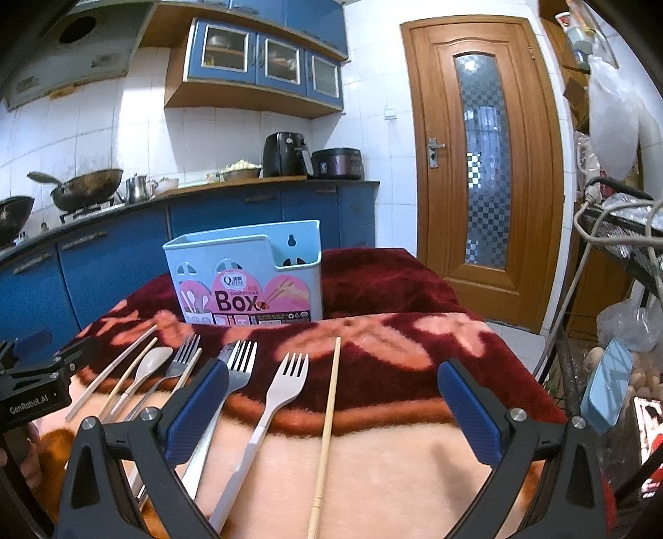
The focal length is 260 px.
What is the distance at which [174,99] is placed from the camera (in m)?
0.766

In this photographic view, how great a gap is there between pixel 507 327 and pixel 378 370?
4.780 ft

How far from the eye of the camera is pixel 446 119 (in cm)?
108.3

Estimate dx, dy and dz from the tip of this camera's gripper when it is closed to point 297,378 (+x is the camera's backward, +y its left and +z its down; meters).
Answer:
(-0.061, 0.028, 0.035)

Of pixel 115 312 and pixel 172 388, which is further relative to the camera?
pixel 115 312

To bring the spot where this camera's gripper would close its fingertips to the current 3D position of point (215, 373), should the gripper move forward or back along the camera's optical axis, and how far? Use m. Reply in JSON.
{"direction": "back", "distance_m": 0.036}

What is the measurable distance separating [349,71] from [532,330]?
203.1 centimetres

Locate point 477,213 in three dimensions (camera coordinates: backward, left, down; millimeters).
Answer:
(-1190, -799, -409)

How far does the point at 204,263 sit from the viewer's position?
0.844ft

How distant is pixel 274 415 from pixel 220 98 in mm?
1413

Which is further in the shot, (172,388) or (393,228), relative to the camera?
(393,228)

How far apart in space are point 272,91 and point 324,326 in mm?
1301

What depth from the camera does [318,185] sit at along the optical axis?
1115 mm

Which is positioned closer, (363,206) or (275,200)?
(275,200)

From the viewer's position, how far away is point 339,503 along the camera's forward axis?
9.4cm

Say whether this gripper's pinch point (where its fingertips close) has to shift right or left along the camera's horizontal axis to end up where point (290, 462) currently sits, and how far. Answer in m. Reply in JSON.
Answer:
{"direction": "left", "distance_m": 0.025}

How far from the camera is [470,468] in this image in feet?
0.331

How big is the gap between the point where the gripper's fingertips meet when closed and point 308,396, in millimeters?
64

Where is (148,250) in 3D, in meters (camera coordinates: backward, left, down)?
(-0.601, 0.543, -0.111)

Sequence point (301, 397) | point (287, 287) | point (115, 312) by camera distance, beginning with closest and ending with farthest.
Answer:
point (301, 397) < point (287, 287) < point (115, 312)

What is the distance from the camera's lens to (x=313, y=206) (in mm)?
1126

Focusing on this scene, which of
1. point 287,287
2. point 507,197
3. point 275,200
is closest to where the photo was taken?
point 287,287

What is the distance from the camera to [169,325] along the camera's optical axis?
0.280 meters

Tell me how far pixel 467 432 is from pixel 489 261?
4.750 feet

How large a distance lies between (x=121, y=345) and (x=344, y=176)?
1.389m

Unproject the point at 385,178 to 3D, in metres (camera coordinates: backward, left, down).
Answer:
(-1.453, -0.327, -0.681)

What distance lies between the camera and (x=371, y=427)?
0.469 feet
